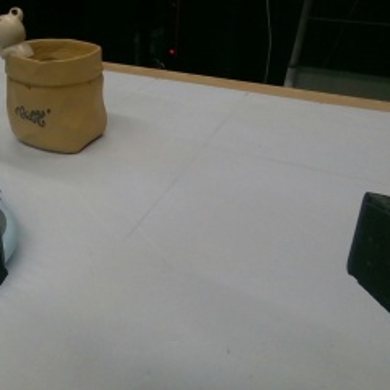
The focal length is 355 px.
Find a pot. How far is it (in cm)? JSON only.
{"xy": [55, 94], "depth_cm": 26.5}
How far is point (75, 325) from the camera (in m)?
0.162
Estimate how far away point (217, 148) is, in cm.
30.0
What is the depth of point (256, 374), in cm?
14.1
